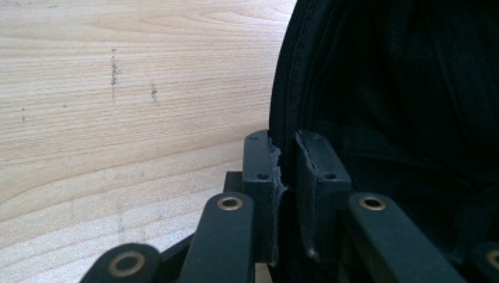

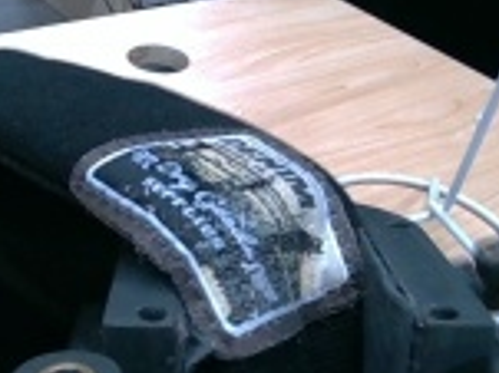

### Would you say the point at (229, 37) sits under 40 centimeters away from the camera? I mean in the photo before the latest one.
yes

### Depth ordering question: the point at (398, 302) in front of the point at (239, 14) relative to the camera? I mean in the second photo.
yes

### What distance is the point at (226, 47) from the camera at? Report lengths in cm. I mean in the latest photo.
60.2 centimeters.

